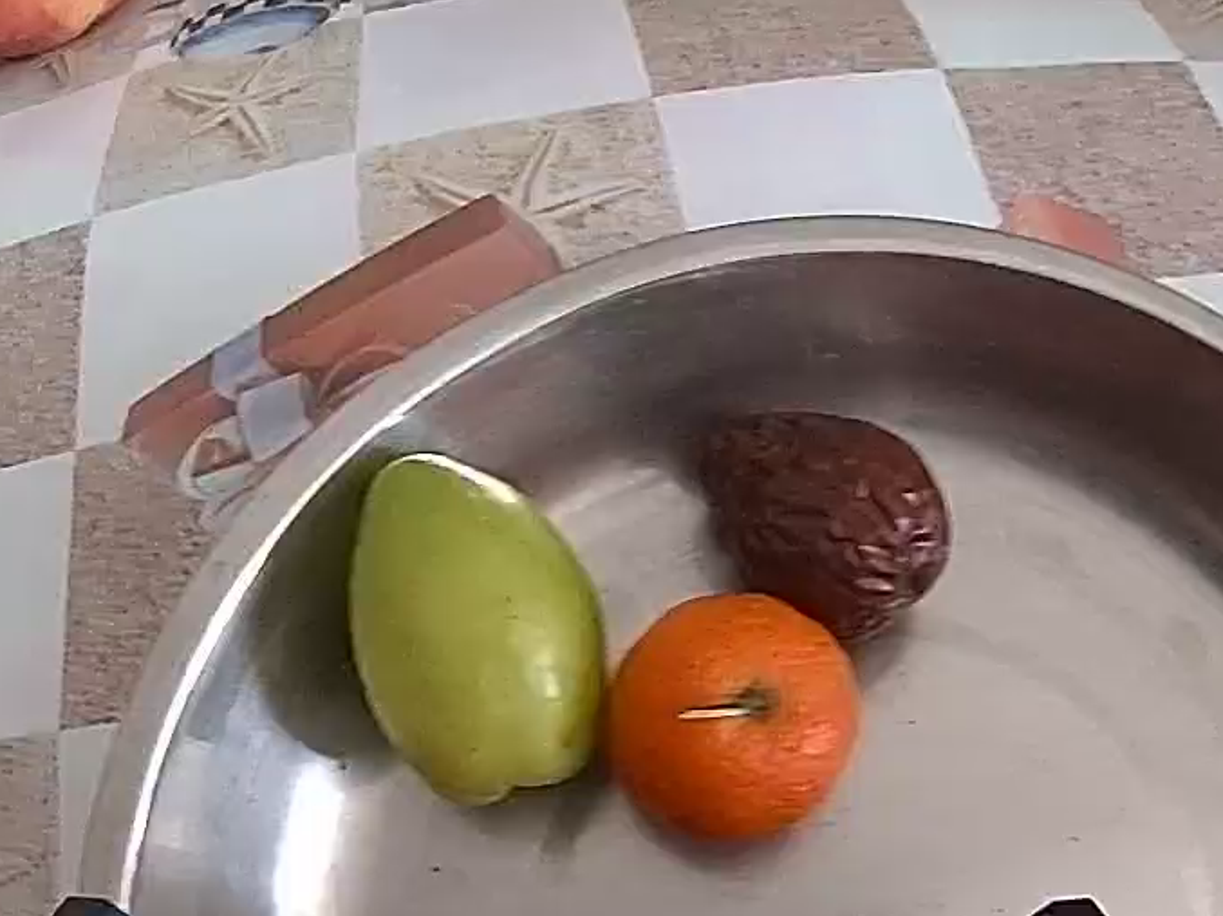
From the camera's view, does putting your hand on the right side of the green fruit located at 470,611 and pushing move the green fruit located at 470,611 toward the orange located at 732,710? no
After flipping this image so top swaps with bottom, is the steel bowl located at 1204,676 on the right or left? right
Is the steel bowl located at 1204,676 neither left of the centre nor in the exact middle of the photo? yes
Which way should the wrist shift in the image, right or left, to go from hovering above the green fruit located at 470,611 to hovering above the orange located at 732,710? right
